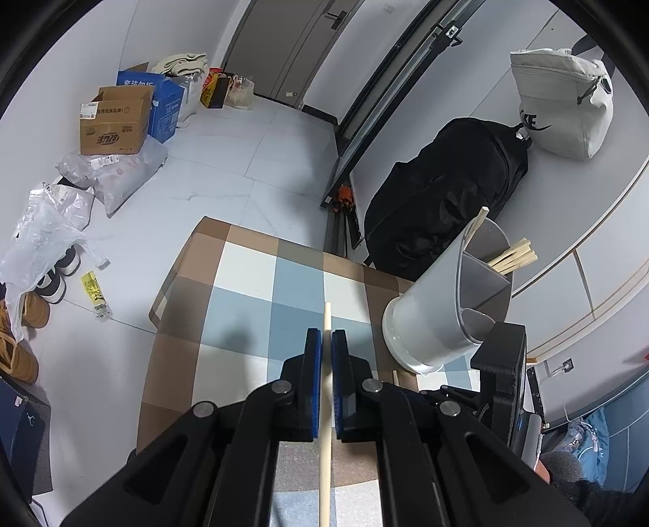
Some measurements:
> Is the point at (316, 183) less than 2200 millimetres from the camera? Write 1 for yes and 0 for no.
1
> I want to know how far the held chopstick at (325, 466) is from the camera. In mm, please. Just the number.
94
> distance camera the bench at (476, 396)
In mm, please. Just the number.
No bench in this image.
